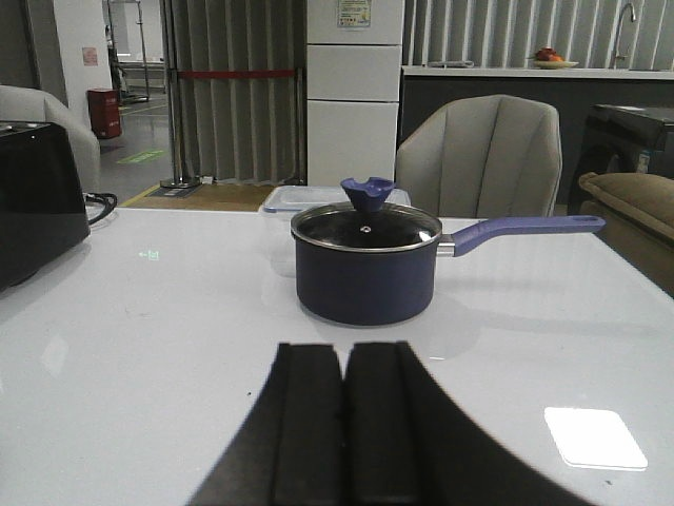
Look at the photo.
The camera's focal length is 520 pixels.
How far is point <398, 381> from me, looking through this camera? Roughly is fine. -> Around 10 cm.
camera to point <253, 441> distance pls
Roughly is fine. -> Around 8 cm.
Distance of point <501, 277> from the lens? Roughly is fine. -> Around 68 cm.
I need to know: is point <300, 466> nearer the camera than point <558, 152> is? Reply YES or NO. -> YES.
